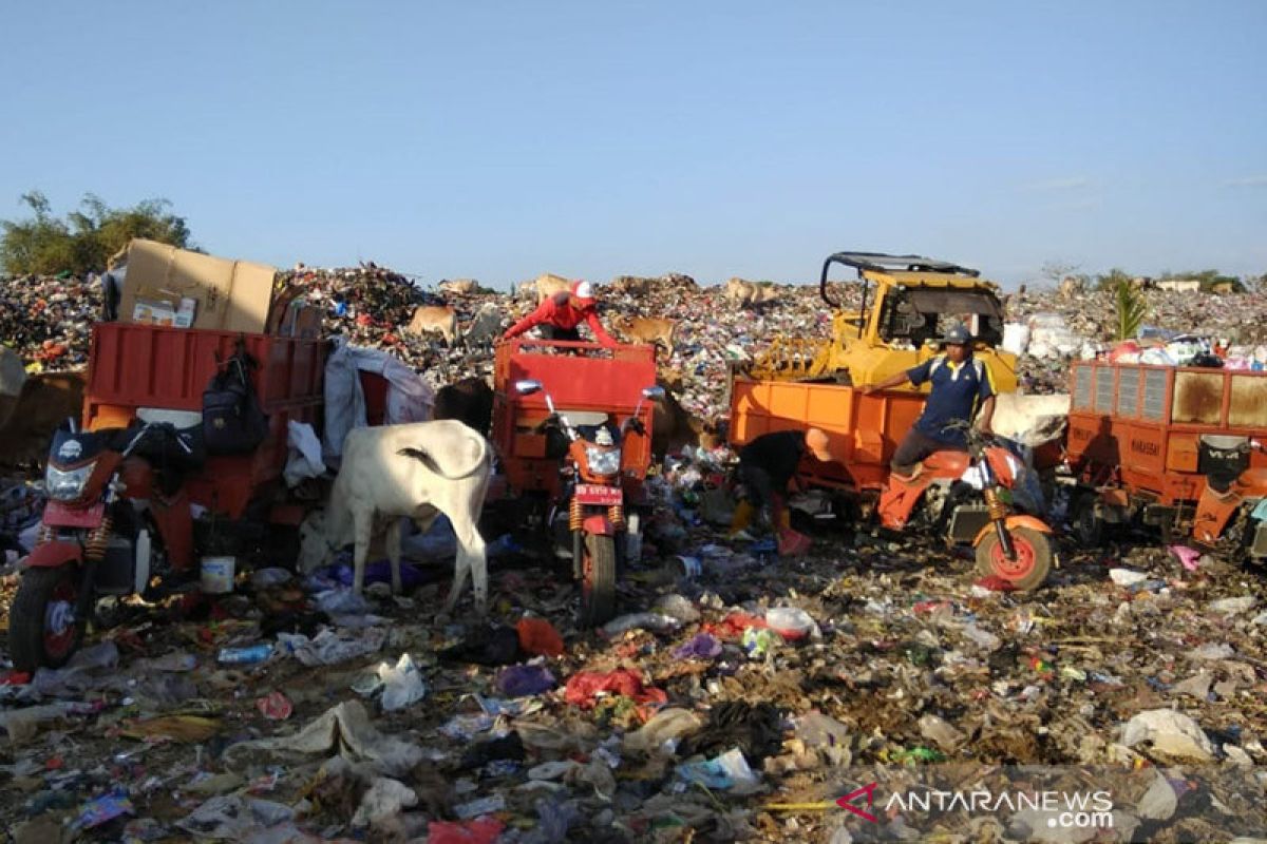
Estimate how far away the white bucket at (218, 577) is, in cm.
616.8
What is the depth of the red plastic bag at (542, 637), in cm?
550.0
